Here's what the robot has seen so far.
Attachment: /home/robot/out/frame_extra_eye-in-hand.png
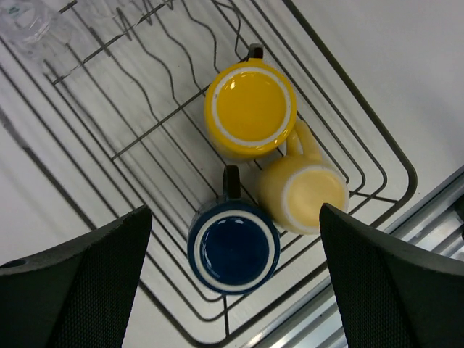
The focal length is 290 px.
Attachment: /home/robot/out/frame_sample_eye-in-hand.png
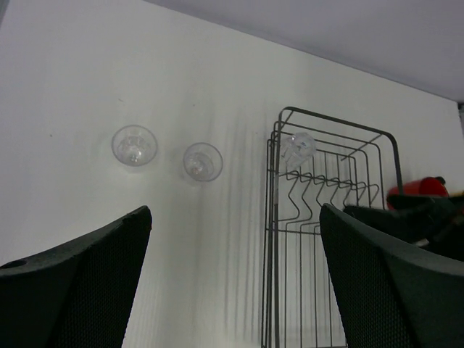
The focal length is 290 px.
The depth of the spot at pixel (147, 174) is 47.2 cm.
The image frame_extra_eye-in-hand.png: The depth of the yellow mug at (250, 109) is 24.8 cm.
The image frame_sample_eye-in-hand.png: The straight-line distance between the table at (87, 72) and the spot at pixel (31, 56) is 8.4 cm.
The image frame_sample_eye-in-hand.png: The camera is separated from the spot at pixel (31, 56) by 45.8 cm.
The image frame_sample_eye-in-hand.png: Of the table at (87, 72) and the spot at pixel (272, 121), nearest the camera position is the table at (87, 72).
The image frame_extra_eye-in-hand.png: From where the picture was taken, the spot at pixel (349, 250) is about 10.8 cm away.
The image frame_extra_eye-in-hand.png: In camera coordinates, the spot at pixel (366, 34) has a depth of 36.5 cm.
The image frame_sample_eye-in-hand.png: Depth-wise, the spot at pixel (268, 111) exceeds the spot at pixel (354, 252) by 48.8 cm.
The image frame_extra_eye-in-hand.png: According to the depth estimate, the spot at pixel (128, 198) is 34.5 cm from the camera.
